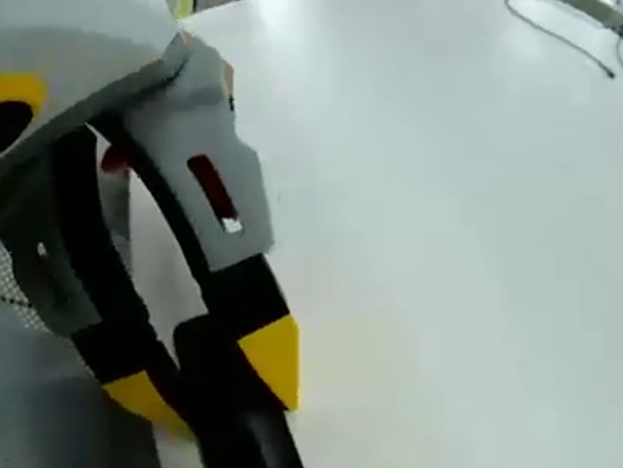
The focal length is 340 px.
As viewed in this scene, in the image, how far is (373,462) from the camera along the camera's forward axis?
0.381 ft

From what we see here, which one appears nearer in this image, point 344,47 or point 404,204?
point 404,204

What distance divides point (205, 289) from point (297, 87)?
240 millimetres

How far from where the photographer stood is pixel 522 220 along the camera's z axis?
0.180 metres

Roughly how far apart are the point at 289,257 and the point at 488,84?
260mm

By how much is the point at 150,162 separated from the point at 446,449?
15.3 cm

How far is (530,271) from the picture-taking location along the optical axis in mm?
160

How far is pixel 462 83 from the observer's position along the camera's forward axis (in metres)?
0.276

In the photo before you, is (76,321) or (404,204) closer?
(76,321)

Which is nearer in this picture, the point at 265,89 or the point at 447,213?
the point at 447,213

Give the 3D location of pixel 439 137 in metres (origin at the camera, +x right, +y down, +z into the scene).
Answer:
(0.091, -0.072, 0.228)

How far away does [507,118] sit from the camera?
9.48 inches

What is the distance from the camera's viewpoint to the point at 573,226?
0.174 metres

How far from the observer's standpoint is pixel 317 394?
137 mm

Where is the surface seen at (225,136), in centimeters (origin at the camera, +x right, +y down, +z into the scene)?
(-2.3, -2.8, 9.0)

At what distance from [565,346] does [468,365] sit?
0.195ft

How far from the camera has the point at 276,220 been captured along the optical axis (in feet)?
0.648

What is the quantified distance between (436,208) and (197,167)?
142 millimetres

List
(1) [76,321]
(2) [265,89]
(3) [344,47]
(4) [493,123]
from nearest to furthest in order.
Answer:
1. (1) [76,321]
2. (4) [493,123]
3. (2) [265,89]
4. (3) [344,47]

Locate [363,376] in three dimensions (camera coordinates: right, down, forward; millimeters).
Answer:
(24, 62, 139)

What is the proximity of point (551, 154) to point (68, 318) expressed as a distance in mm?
309

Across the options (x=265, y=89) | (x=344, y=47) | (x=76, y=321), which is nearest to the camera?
(x=76, y=321)

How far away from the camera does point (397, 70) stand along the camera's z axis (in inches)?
11.57
